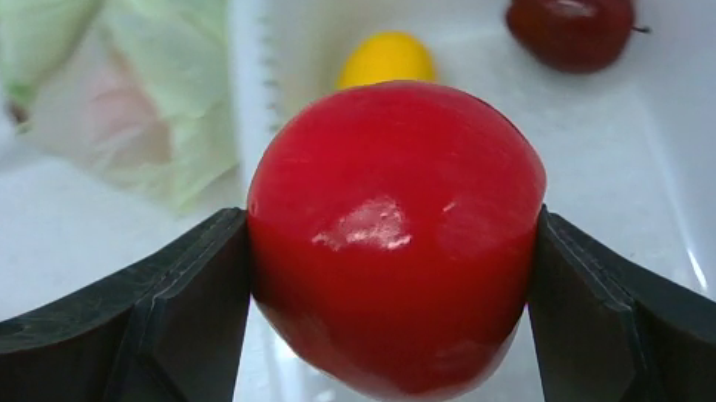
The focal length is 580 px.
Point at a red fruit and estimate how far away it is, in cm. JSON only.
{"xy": [395, 197], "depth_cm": 11.7}
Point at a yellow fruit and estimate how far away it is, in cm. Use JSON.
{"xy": [391, 55], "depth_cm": 37.1}
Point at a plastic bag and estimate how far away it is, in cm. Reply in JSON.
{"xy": [99, 11], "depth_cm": 35.0}
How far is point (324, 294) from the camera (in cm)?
12.0
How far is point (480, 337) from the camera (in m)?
0.123
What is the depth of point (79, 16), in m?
0.348
